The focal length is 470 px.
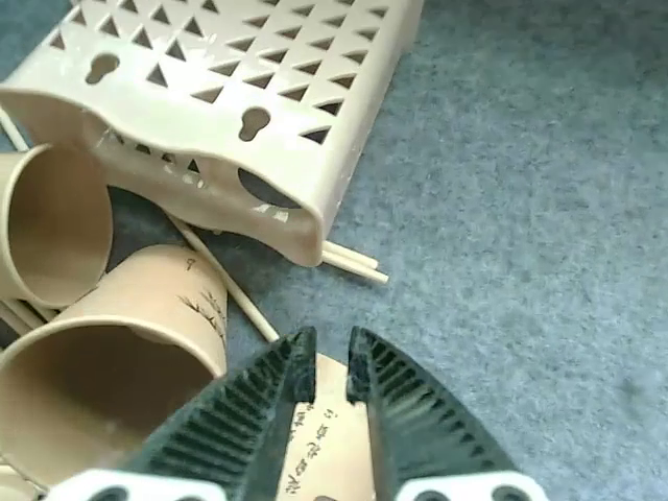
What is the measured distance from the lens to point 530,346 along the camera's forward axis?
0.24 m

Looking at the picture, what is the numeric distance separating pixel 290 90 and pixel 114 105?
0.232 feet

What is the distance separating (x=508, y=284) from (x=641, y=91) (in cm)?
16.5

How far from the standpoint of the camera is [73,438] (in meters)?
0.17

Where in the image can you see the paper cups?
[115,354]

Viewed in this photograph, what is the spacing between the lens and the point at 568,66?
1.004 feet

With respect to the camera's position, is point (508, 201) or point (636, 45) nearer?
point (508, 201)

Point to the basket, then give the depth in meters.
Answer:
(262,82), 0.204 meters

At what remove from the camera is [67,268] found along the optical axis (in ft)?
0.76

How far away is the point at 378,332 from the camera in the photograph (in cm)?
24.2

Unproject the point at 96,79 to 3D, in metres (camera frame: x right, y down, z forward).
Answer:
(-0.106, -0.073, 0.200)

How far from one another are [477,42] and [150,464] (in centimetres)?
31.1

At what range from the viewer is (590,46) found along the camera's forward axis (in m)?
0.31

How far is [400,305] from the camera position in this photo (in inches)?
9.76

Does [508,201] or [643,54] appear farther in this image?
[643,54]

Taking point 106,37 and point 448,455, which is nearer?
point 448,455

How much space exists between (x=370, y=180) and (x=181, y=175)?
4.08 inches

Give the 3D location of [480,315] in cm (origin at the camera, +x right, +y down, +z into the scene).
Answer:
(7.1, 3.4, 24.8)

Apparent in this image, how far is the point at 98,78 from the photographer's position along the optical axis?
0.20 metres
